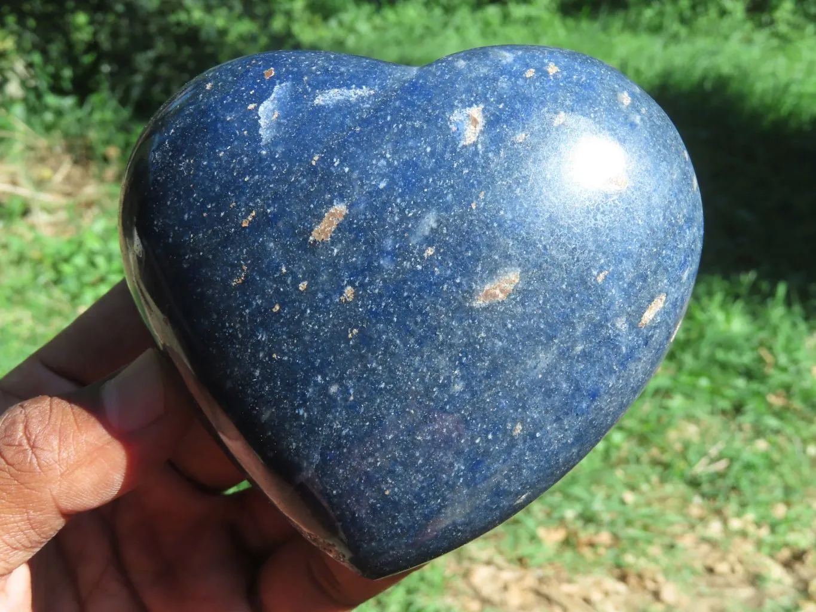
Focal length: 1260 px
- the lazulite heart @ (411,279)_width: 3.9 inches
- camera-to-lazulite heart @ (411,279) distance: 8.6 inches
